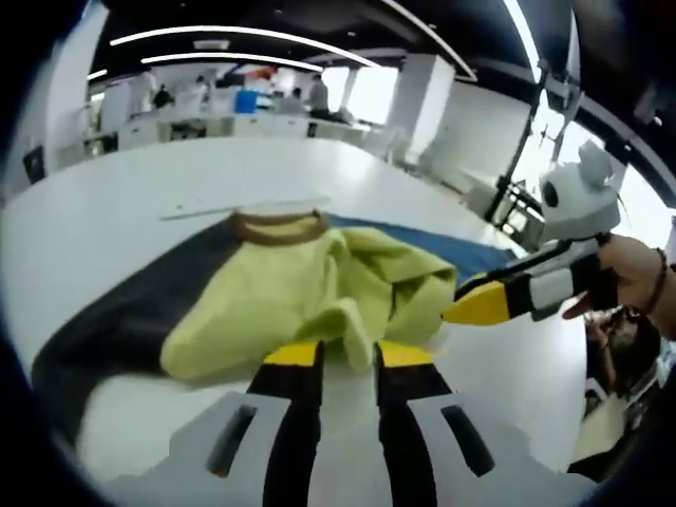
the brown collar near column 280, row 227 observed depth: 0.275 metres
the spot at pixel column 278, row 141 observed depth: 0.752 metres
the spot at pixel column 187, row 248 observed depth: 0.200 metres
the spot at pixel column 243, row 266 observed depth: 0.209 metres
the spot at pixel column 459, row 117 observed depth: 3.757 metres
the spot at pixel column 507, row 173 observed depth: 0.674 metres
